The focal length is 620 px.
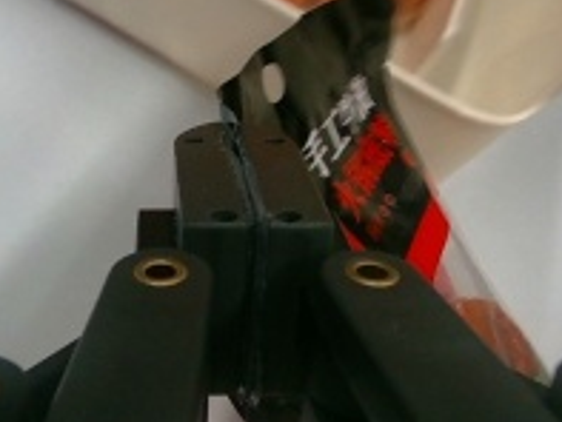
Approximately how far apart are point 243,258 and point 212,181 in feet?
0.060

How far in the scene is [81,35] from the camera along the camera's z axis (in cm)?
21.9

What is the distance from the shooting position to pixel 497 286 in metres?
0.232

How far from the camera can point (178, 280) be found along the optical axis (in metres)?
0.076

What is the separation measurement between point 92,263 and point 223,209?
94 mm

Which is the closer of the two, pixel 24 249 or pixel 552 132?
pixel 24 249

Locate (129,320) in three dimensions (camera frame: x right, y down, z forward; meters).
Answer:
(-0.017, 0.012, 0.068)

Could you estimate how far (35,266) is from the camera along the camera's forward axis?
0.544ft

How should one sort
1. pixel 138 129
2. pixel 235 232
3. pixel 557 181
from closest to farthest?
pixel 235 232 → pixel 138 129 → pixel 557 181

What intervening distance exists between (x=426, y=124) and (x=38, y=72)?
0.128 metres

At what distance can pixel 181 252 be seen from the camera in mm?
82

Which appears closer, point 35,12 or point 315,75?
point 315,75

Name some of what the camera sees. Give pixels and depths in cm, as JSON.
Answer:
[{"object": "packet", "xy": [355, 163], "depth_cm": 13.4}]

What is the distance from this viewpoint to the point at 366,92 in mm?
136

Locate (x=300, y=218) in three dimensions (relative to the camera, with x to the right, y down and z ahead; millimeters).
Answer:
(2, 1, 90)

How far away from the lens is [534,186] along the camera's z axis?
0.274 metres

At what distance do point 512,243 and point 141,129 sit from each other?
14.6 cm

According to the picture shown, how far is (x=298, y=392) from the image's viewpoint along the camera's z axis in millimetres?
93
